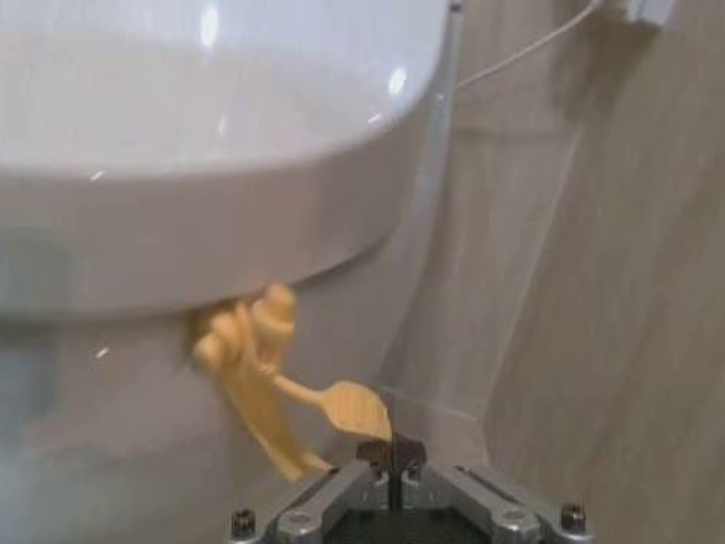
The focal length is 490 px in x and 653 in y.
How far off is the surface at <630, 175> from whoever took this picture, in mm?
672 mm

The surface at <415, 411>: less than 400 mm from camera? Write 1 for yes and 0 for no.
0

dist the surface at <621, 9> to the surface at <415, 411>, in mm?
574 mm

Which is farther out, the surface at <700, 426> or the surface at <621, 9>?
The surface at <621, 9>

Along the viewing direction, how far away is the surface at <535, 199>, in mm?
811 mm

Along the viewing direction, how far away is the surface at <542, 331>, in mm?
817 mm

